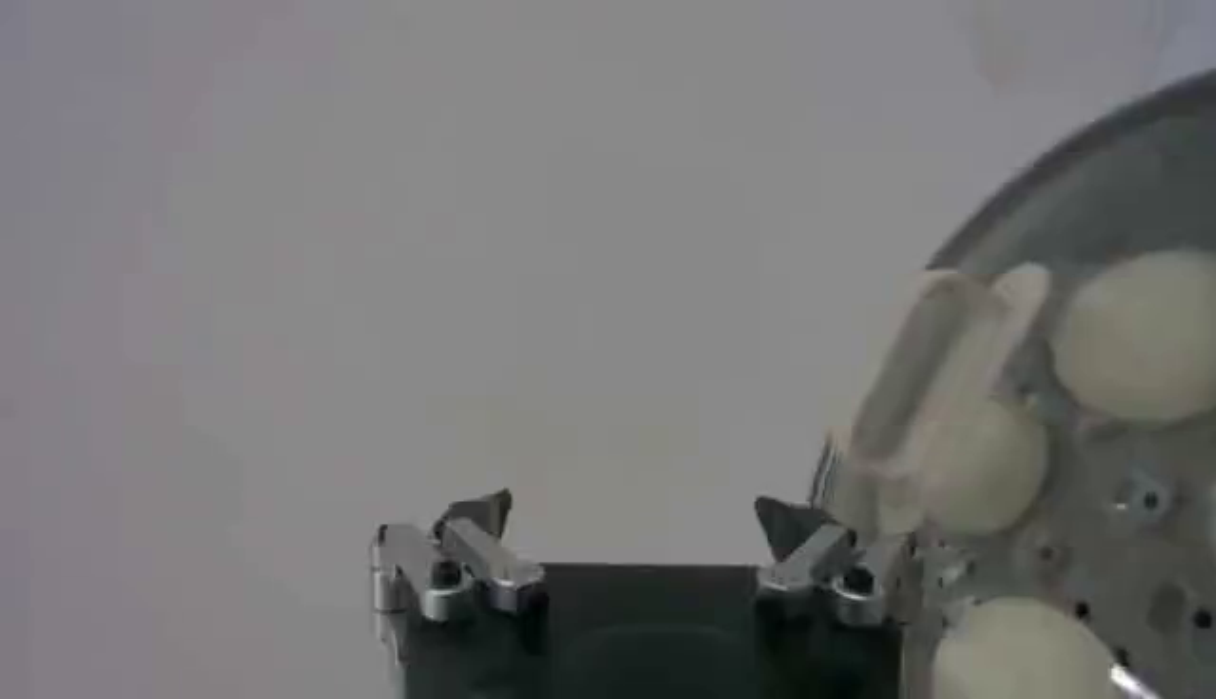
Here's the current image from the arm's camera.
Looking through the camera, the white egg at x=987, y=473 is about 31.3 cm away.
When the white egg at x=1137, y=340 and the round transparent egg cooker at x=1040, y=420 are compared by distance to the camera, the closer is the white egg.
